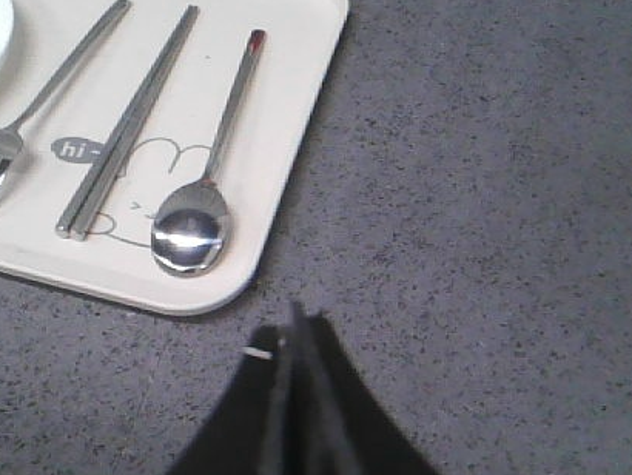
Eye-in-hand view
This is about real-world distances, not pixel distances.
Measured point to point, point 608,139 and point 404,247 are 144mm apart.
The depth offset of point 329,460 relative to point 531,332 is -275mm.
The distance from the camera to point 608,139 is 431mm.
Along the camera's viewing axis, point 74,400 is 320mm out.
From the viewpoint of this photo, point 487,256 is 377mm away.
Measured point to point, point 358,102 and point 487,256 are 121mm apart.
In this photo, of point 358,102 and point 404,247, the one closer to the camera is point 404,247.
